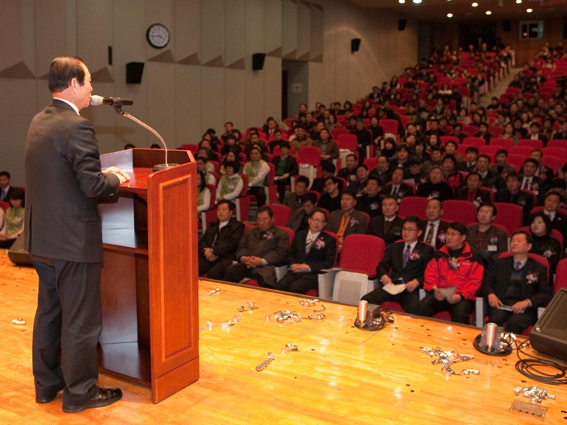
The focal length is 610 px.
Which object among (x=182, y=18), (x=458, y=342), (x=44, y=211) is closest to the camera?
(x=44, y=211)

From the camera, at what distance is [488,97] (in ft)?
47.6

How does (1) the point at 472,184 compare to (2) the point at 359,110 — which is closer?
(1) the point at 472,184

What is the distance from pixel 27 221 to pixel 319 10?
11588 millimetres

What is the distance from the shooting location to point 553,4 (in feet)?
45.4

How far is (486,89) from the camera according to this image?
1472 centimetres

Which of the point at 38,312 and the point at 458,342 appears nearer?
the point at 38,312

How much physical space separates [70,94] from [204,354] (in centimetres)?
133

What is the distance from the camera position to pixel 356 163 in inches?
304

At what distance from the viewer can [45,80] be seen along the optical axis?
745 centimetres

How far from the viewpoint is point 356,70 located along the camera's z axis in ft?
48.0

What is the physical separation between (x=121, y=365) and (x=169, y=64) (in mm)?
7367

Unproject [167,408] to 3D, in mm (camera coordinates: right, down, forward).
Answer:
(-437, 741, 2308)

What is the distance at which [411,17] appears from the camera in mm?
16882

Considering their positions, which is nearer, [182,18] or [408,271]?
[408,271]

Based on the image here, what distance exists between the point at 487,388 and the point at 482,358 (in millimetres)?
316

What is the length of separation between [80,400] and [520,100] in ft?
34.0

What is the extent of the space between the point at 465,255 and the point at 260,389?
1941mm

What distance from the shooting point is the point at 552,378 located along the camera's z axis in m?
2.61

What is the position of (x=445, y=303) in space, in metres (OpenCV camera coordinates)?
(1.01, 0.57, 3.79)

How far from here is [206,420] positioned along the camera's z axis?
7.31 ft

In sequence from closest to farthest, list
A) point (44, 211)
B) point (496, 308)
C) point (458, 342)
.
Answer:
point (44, 211) → point (458, 342) → point (496, 308)

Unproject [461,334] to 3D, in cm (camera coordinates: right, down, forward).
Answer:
(91, 62, 311)
